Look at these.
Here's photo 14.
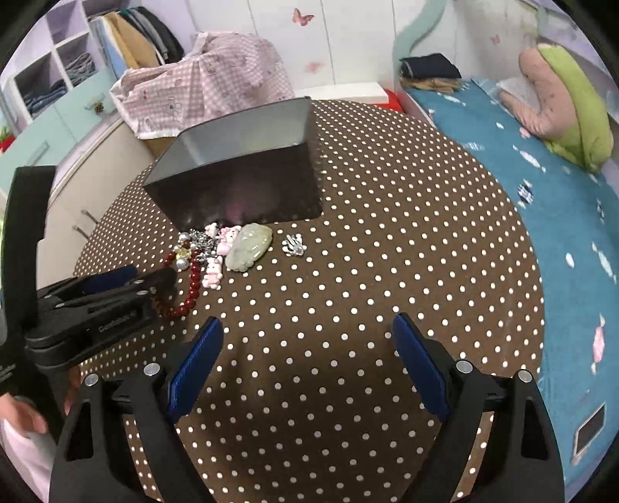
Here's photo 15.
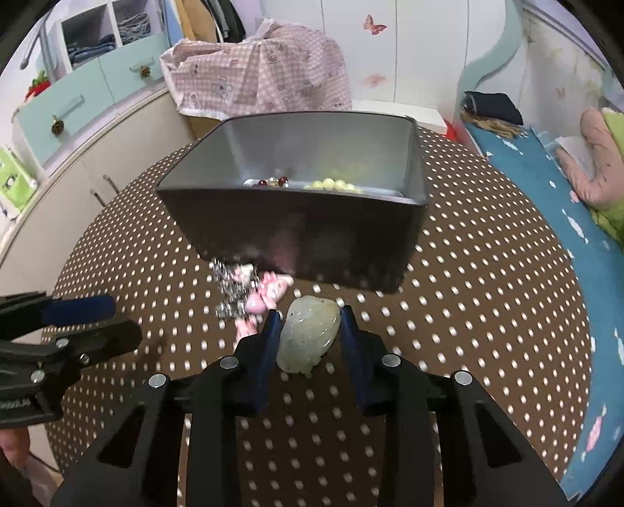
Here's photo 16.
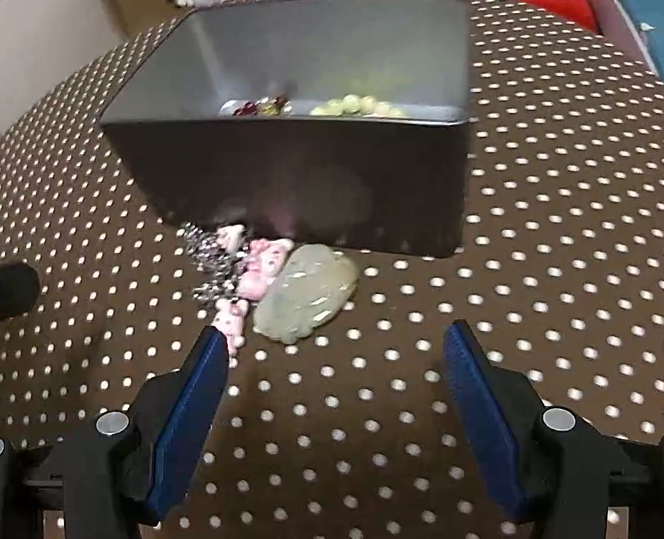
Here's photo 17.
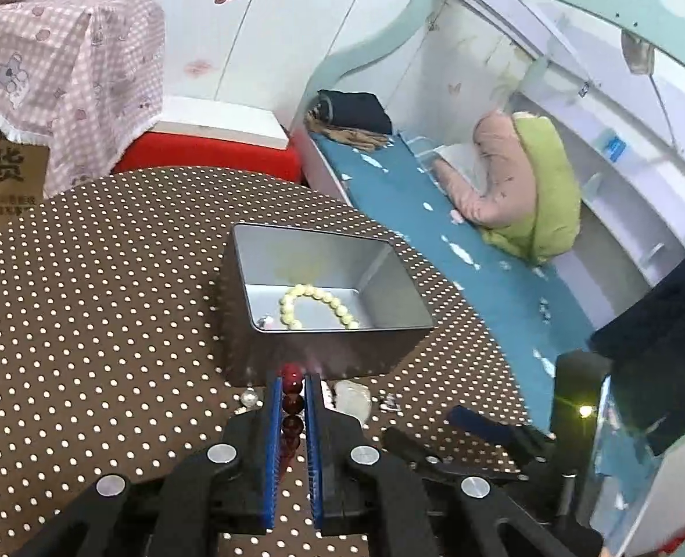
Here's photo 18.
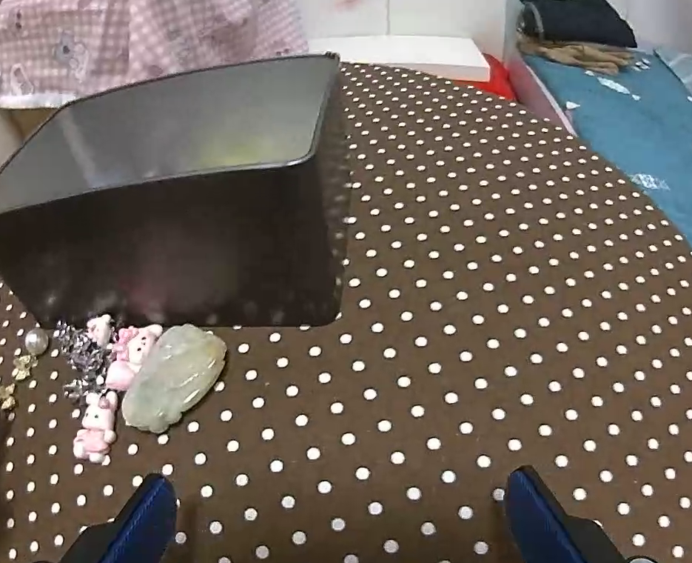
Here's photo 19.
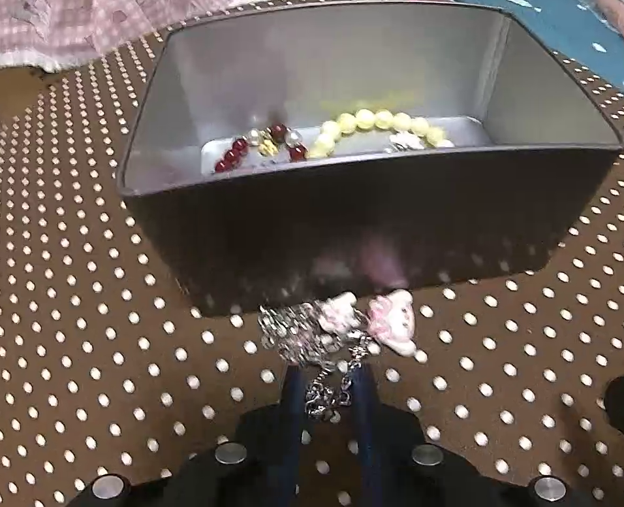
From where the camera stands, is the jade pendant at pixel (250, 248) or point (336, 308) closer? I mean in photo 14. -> Point (336, 308), I think.
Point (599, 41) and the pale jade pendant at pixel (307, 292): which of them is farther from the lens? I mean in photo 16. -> Point (599, 41) is the farther one.
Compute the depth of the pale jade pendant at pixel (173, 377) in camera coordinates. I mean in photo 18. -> 14.6 cm, roughly.
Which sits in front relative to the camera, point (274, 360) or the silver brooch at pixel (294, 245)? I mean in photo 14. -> Should be point (274, 360).
